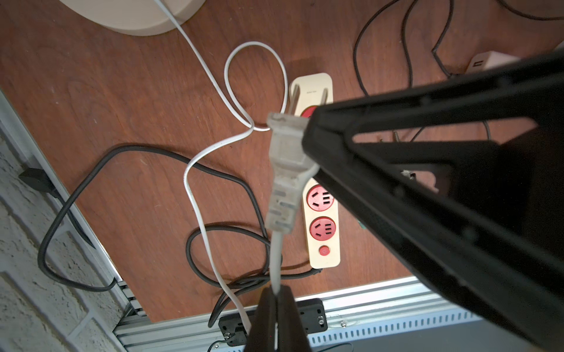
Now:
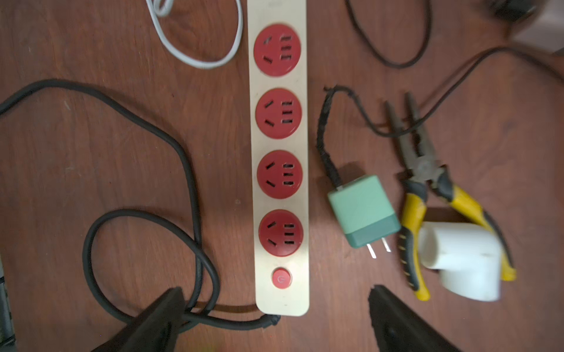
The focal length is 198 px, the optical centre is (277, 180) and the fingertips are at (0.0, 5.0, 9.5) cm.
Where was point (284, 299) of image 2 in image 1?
[326, 260]
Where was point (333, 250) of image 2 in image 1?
[351, 231]
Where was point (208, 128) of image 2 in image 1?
[261, 166]
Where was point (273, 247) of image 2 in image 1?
[319, 236]
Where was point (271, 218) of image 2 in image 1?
[317, 222]
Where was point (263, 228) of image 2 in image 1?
[312, 228]
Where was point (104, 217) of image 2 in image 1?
[197, 234]
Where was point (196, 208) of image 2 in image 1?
[260, 217]
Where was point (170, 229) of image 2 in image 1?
[244, 233]
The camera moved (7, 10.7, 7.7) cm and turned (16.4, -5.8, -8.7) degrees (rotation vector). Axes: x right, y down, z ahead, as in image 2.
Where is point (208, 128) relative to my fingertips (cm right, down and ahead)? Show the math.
Match in image 1: (261, 166)
Lens distortion: small
Corrected for the turn = (261, 166) rotated by (-16.4, 5.8, 8.7) degrees = (279, 222)
Parallax in y = 222 − 128 = 94 px
Pixels from centre = 222 − 180 = 42 px
Depth = (focal length × move down − pixels from centre × move ahead) / parallax = (198 × 10.7 − 42 × 7.7) / 94 = (2118.6 − 323.4) / 94 = 1795.2 / 94 = 19.1 cm
Right of the camera ≈ -6.7 cm
Down from the camera ≈ -4.7 cm
Offset = (right, down, depth) − fingertips = (-6.7, -4.7, 19.1) − (0.0, 5.0, 9.5) = (-6.7, -9.7, 9.6) cm
If I closed now, would that point be between the fingertips? no
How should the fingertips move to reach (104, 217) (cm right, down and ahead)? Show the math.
Match in image 1: (197, 234)
Lens distortion: small
Corrected for the turn = (197, 234) rotated by (-16.4, 5.8, 8.7) degrees = (199, 285)
Parallax in x = 199 − 104 = 95 px
Pixels from centre = 199 − 277 = -78 px
Depth = (focal length × move right − pixels from centre × move ahead) / parallax = (198 × 7 − (-78) × 7.7) / 95 = (1386 − (-600.6)) / 95 = 1986.6 / 95 = 20.9 cm
Right of the camera ≈ -18.4 cm
Down from the camera ≈ 3.6 cm
Offset = (right, down, depth) − fingertips = (-18.4, 3.6, 20.9) − (0.0, 5.0, 9.5) = (-18.4, -1.4, 11.4) cm
If I closed now, would that point be between the fingertips? no
